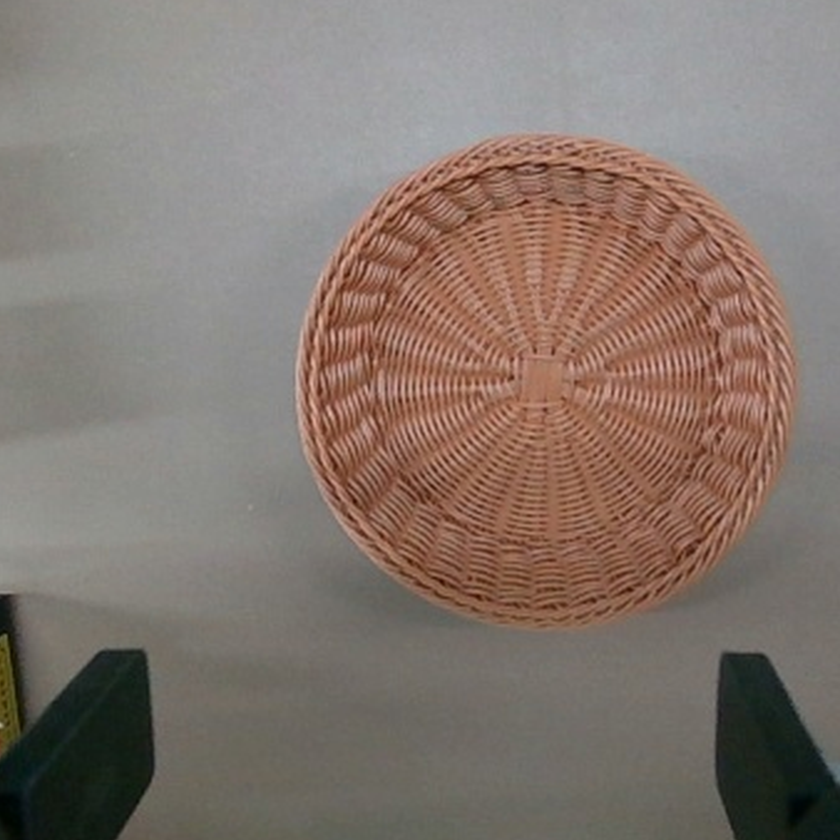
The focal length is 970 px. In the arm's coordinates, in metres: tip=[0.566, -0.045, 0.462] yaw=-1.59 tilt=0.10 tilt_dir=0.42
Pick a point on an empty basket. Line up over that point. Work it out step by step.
Empty basket: at (545, 376)
Going straight down, the gripper lands at: (520, 386)
Gap right in the image ≈ 0.015 m
Gap up in the image ≈ 0.006 m
Image right, in the arm's axes = (cos(yaw), sin(yaw)) = (cos(-1.59), sin(-1.59)) = (-0.019, -1.000)
Image up, in the arm's axes = (-sin(yaw), cos(yaw)) = (1.000, -0.019)
Move = gap right × image right + gap up × image up = 0.015 × (-0.019, -1.000) + 0.006 × (1.000, -0.019) = (0.006, -0.015) m
Target = tip + move = (0.566, -0.045) + (0.006, -0.015) = (0.572, -0.060) m
Length of the move = √(0.006² + (-0.015)²) = 0.016 m
Lined up before the move (within 0.02 m)? 0.016 < 0.02, so yes
